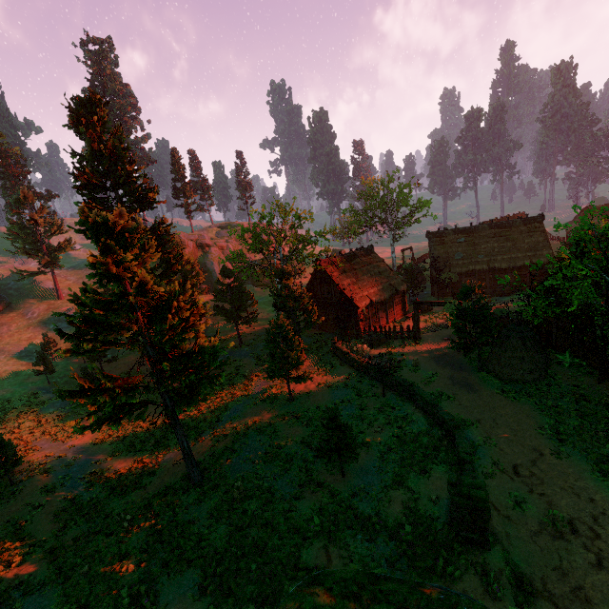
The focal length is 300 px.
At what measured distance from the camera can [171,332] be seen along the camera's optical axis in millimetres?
13594

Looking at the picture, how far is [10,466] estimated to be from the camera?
17.7m

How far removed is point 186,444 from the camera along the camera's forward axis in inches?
602

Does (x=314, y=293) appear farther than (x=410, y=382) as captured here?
Yes

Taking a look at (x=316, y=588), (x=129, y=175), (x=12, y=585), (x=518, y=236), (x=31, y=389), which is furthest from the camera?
(x=518, y=236)

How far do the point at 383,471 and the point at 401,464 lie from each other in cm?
93

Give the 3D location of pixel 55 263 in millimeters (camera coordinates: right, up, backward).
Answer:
(-37335, 6211, -45688)

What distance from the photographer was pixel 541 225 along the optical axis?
3512cm

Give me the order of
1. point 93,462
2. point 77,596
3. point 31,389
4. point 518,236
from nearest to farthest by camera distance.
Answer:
point 77,596 → point 93,462 → point 31,389 → point 518,236

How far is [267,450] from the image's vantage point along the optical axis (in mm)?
16734

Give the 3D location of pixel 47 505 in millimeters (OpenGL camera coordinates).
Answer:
(-13466, -10529, -15930)

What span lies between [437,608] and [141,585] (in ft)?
34.2

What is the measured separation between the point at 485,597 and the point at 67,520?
58.8 feet

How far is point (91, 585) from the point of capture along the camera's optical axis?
10.9m

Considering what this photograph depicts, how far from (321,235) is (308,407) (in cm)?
1637

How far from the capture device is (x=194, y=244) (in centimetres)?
5784

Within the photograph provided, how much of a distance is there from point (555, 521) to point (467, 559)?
3.88m

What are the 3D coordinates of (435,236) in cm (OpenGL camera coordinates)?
(1711, 890, -3981)

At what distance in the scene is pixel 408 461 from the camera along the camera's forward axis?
1441 centimetres

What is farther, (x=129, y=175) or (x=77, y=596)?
(x=129, y=175)

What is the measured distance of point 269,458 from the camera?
1622 cm

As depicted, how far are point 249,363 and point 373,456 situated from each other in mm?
16516
